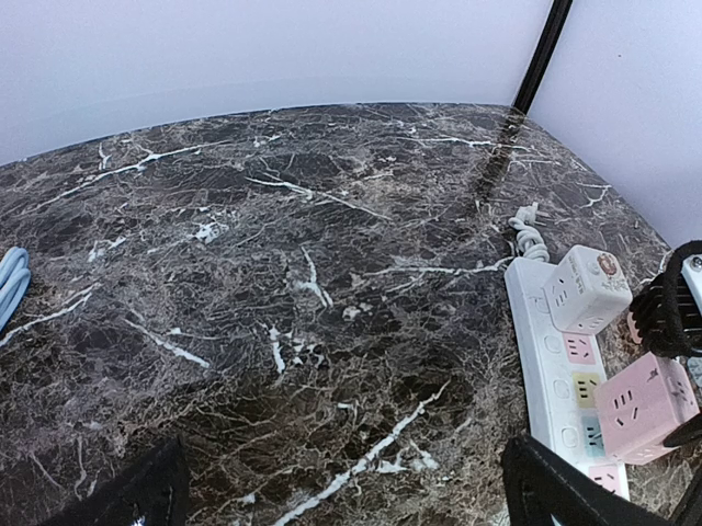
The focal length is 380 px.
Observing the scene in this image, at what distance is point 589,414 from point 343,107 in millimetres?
537

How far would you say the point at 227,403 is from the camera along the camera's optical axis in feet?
0.800

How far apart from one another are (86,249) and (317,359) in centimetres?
24.9

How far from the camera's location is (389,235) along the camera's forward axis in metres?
0.385

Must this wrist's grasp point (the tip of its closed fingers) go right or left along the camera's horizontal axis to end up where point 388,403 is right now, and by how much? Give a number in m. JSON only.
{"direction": "right", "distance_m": 0.032}

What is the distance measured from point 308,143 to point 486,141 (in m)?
0.308

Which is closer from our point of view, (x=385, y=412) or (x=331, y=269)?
(x=385, y=412)

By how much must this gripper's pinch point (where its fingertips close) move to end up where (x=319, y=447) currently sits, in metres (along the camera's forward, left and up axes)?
(0.142, 0.017, -0.070)

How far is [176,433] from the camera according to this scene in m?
0.222

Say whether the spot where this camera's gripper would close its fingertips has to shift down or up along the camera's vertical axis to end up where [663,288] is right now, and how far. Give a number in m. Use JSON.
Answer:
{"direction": "up", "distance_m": 0.044}

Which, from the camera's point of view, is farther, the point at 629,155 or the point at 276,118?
the point at 629,155

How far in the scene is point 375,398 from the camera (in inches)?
10.43

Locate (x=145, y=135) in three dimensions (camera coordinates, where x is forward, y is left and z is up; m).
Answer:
(0.450, 0.270, 0.178)

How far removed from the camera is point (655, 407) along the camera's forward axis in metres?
0.167

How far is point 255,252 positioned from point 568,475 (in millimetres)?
311

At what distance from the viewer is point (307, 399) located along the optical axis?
257 mm

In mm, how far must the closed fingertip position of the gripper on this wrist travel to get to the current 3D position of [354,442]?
163

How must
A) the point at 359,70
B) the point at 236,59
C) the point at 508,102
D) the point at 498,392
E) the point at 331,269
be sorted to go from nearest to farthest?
the point at 498,392, the point at 331,269, the point at 236,59, the point at 359,70, the point at 508,102

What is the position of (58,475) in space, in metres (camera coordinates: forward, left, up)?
(0.179, 0.195, -0.145)

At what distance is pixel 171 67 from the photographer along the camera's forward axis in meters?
0.444

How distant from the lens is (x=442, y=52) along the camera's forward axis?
616 mm

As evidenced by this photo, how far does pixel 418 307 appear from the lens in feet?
1.074

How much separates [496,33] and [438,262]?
1.888 ft

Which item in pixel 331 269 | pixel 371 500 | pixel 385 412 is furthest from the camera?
pixel 331 269

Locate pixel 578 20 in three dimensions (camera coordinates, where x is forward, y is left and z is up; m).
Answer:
(0.586, -0.516, 0.532)

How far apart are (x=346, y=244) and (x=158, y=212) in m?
0.197

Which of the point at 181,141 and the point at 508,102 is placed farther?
the point at 508,102
